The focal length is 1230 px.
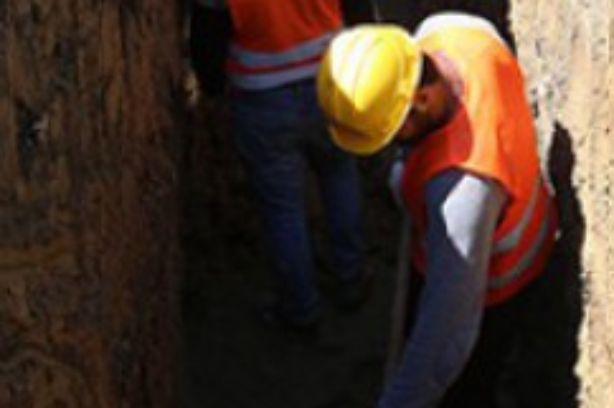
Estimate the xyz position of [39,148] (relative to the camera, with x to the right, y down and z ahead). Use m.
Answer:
(-0.58, -0.12, 2.69)

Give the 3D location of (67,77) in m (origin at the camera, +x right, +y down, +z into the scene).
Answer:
(-0.56, -0.30, 2.91)

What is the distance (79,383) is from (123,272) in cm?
56

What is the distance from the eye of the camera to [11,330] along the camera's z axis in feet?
8.19

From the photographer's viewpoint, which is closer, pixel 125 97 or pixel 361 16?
pixel 125 97

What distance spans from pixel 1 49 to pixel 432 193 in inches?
43.4

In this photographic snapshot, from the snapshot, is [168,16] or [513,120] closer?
[513,120]

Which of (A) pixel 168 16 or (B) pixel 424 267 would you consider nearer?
(B) pixel 424 267

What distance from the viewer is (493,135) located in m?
3.03

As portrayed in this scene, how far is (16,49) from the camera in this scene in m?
2.59

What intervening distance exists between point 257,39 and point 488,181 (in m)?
1.35

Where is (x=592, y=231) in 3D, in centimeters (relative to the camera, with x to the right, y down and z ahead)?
(80, 8, 342)

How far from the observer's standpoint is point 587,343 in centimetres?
343

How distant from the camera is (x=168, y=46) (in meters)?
4.23

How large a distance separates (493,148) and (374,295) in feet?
6.05

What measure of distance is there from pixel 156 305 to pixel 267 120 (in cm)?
77

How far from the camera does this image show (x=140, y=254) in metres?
3.61

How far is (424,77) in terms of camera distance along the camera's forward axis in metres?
3.14

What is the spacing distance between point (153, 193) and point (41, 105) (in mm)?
1181

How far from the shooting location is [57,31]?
9.41ft

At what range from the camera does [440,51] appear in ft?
10.9
